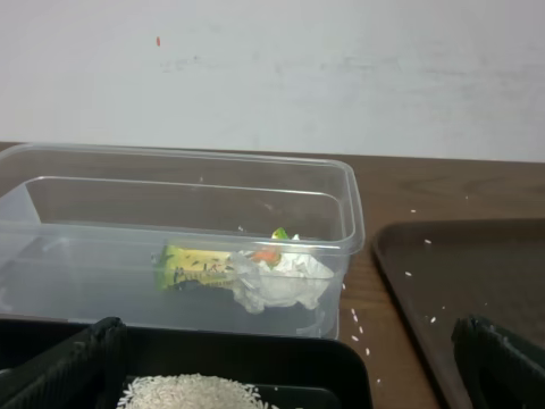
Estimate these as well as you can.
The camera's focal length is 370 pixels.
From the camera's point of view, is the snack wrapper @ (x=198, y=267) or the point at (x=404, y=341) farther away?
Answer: The point at (x=404, y=341)
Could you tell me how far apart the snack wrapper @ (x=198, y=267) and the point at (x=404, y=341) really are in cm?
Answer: Approximately 17.6 cm
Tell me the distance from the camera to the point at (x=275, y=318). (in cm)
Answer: Approximately 28.3 cm
